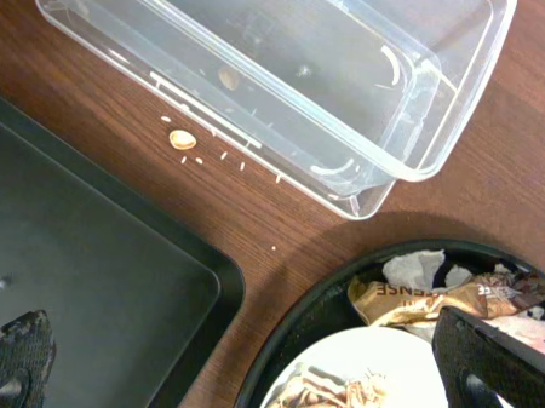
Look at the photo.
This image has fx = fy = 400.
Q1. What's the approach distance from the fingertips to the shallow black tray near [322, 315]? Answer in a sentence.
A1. The forward distance from the fingertips along the tool axis to the shallow black tray near [322, 315] is 15.6 centimeters.

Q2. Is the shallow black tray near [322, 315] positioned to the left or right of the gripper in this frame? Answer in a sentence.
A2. The shallow black tray near [322, 315] lies to the gripper's right.

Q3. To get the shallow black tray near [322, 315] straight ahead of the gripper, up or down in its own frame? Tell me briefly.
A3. Move the gripper down.

